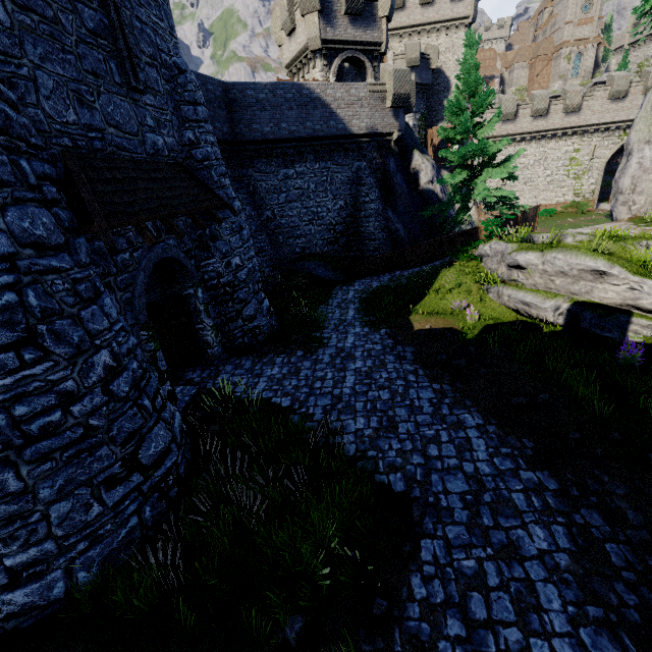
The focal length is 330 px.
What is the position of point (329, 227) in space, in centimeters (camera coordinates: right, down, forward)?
(23, -645, 2138)

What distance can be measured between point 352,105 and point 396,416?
18.6m

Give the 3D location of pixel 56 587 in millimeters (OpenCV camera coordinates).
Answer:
(-4113, 3989, 4977)

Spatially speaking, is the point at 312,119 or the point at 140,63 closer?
the point at 140,63

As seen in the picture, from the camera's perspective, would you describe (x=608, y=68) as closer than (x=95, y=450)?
No

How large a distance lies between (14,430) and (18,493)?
1008 millimetres

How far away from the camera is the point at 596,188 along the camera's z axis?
3541 centimetres

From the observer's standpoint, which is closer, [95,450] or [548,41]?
[95,450]

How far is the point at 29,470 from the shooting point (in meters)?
4.58

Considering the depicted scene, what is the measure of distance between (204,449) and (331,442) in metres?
3.09

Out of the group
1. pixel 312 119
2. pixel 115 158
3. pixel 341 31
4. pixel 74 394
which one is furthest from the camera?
pixel 341 31

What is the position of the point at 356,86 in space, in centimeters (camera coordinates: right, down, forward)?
(172, -1375, 1869)

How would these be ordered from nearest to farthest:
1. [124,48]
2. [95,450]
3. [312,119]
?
[95,450], [124,48], [312,119]

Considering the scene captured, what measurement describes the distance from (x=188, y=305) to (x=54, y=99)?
5.97m

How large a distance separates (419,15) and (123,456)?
4806cm

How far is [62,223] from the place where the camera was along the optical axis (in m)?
5.25

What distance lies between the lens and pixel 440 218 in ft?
66.5

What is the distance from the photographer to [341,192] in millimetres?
20938

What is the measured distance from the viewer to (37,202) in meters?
4.82

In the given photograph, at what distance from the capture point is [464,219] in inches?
776

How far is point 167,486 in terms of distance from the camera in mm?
6426

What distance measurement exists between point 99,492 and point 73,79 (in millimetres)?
7755

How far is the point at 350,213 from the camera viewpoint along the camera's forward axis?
21703mm
